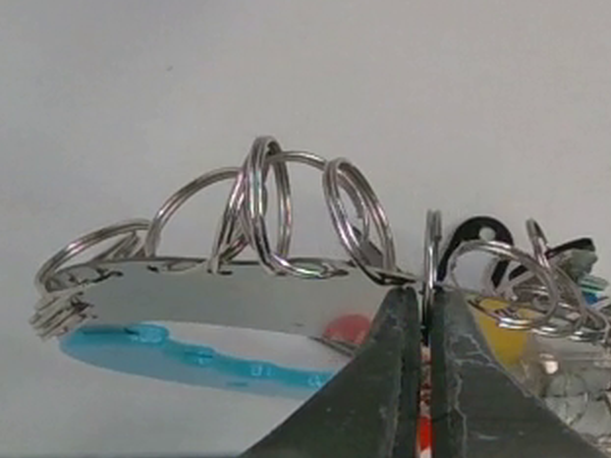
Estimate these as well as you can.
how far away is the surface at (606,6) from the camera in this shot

311 millimeters

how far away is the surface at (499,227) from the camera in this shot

293 millimeters

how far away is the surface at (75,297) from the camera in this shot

149 millimeters

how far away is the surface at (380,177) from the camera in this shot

310 millimeters

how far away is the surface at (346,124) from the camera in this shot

319 millimeters

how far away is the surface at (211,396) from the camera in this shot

299 millimeters

